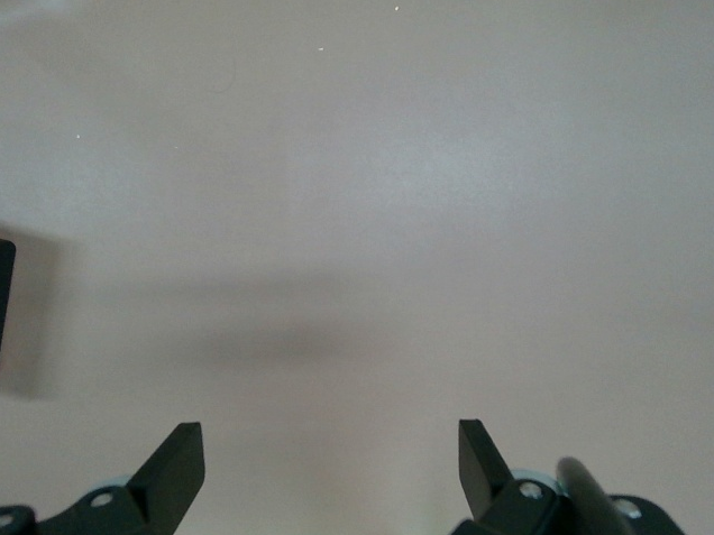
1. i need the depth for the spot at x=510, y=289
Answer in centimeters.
Approximately 62 centimeters.
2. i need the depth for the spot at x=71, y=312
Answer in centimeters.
Approximately 64 centimeters.
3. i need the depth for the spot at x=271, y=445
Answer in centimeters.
Approximately 66 centimeters.
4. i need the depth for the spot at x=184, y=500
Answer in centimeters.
Approximately 13 centimeters.
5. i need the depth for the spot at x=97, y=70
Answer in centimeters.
Approximately 60 centimeters.
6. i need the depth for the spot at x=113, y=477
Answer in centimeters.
Approximately 67 centimeters.
